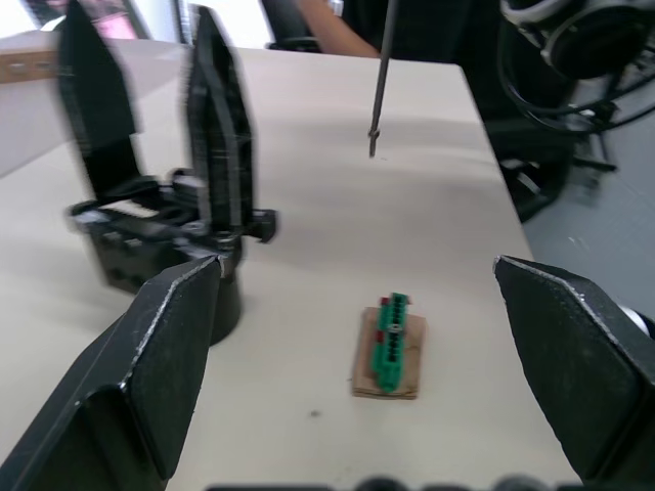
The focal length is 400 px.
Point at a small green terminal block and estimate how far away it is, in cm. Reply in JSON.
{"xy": [392, 317], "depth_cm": 18.9}
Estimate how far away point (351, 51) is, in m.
0.812
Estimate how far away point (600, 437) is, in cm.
6.3
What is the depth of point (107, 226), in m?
0.154
